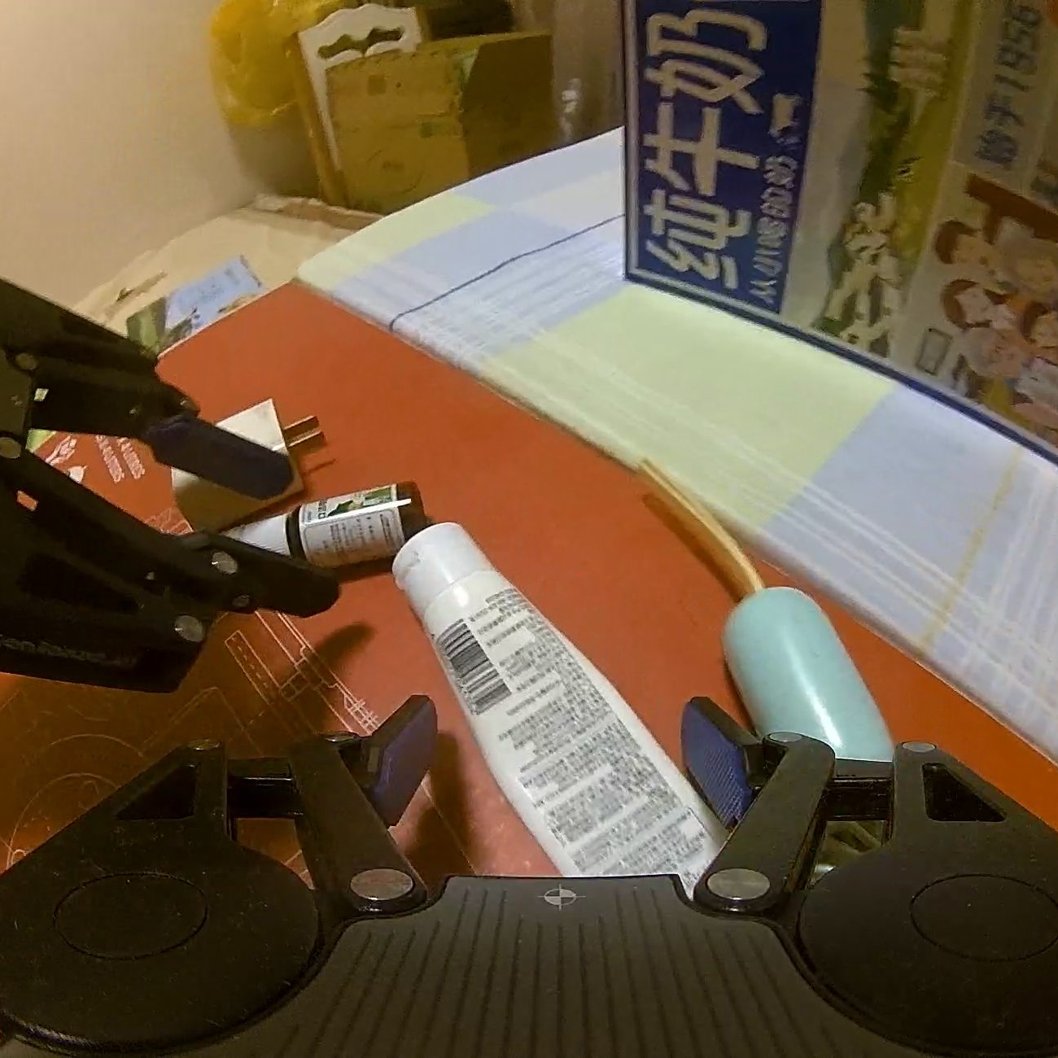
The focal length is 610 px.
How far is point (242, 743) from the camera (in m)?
0.170
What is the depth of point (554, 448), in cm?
23.9
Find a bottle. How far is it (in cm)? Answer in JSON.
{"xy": [352, 524], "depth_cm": 19.3}
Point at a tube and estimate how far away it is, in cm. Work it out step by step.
Pixel: (496, 643)
Edge pixels: (485, 762), (601, 673)
Apparent size = √((601 - 485)² + (762 - 673)²) = 146 px
Real size ≈ 4.0 cm
Depth = focal length · real size / apparent size = 610 · 4.0 / 146 = 16.7 cm
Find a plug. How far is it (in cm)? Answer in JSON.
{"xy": [266, 424], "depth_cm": 22.1}
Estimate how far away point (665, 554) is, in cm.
20.7
